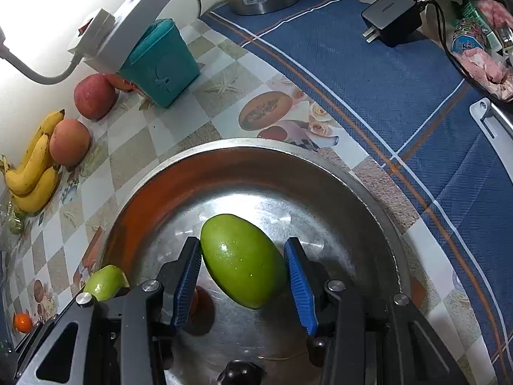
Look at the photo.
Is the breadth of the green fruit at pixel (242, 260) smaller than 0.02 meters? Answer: no
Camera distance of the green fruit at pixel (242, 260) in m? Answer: 0.100 meters
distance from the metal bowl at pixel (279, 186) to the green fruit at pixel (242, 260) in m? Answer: 0.071 meters
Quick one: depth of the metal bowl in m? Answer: 0.157 meters
